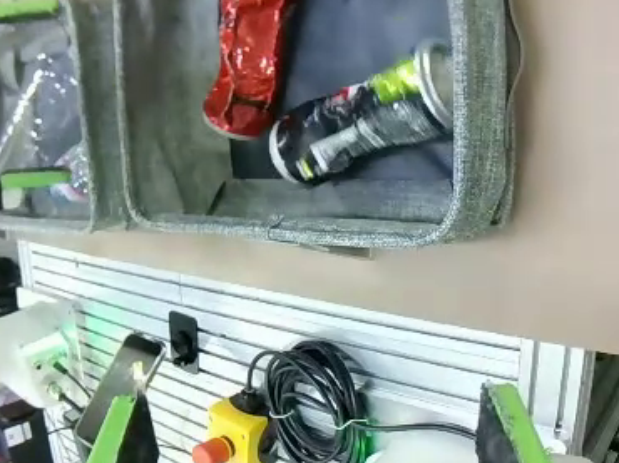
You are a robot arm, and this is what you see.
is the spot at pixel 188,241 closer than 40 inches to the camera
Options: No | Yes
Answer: Yes
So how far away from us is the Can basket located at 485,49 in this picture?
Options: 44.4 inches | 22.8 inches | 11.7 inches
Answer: 11.7 inches
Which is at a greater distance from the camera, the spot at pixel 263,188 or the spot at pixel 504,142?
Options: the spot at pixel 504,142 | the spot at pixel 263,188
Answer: the spot at pixel 263,188
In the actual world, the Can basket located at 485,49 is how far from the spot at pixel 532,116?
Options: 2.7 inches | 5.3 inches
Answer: 2.7 inches
